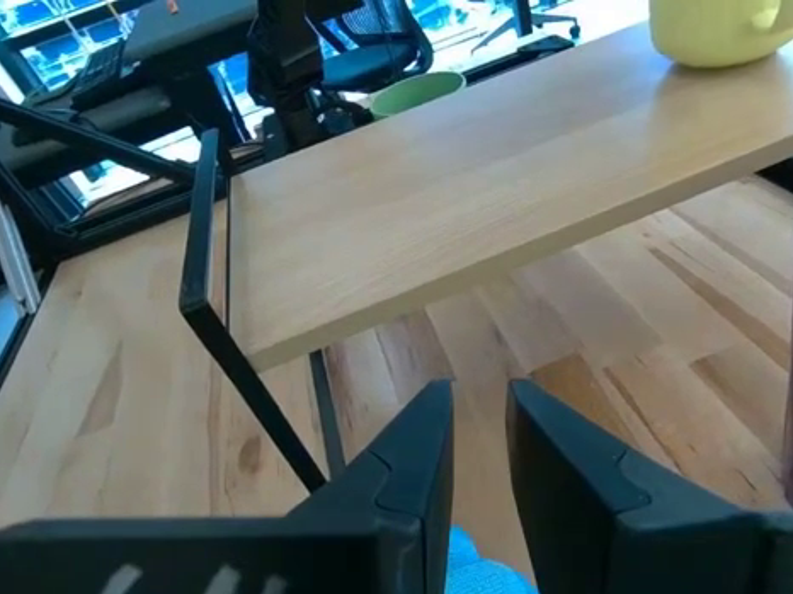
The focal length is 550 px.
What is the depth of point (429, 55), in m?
2.766
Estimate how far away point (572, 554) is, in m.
0.070
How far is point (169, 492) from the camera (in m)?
0.380
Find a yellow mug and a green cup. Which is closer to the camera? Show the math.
Yellow mug: at (712, 33), depth: about 27.5 cm
Green cup: at (424, 87), depth: about 52.4 cm
Compare the depths: 27.5 < 52.4
Closer to the camera: yellow mug
